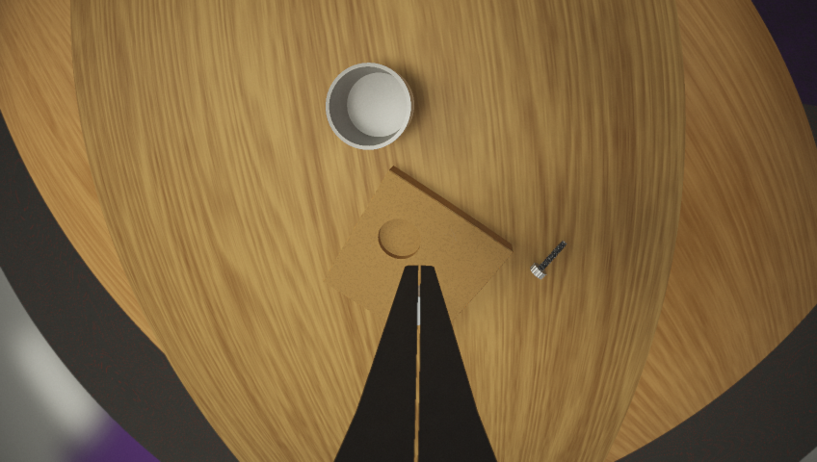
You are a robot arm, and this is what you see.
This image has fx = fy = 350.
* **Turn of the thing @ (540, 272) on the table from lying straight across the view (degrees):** 57
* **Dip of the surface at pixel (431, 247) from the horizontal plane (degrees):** 0
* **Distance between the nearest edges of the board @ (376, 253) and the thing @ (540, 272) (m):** 0.016
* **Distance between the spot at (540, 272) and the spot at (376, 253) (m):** 0.089
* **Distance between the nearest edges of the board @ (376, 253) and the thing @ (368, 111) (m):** 0.013
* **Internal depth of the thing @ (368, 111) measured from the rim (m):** 0.019
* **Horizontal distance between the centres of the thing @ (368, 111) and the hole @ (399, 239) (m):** 0.069
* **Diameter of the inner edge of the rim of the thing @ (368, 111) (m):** 0.036
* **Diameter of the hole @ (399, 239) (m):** 0.023
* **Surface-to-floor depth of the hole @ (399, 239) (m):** 0.004
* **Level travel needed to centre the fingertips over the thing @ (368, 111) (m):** 0.060
